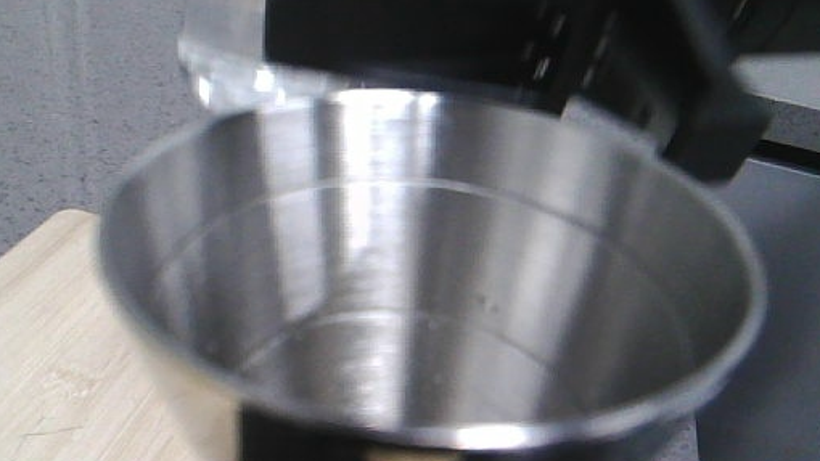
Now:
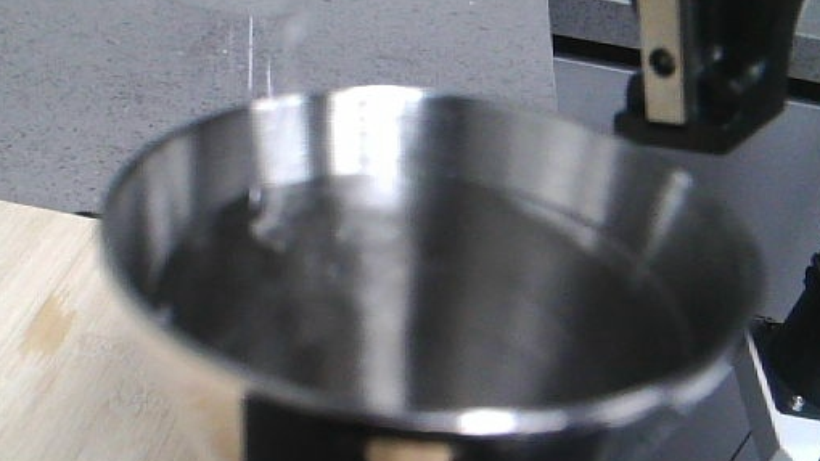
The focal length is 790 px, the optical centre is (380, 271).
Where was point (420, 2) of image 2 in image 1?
hidden
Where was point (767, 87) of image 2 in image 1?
moved
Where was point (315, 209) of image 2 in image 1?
moved
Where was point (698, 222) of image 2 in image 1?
on the gripper
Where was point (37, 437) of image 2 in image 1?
hidden
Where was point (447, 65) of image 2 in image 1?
hidden
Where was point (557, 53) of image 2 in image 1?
hidden
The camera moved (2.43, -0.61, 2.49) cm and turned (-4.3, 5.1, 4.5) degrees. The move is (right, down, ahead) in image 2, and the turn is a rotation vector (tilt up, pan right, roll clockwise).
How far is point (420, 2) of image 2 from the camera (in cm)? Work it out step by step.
Same point in image 1: hidden, so can't triangulate
Estimated depth ≈ 65.2 cm
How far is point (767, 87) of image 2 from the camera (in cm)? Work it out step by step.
Same point in image 1: it moved, so can't triangulate
Estimated depth ≈ 12.0 cm
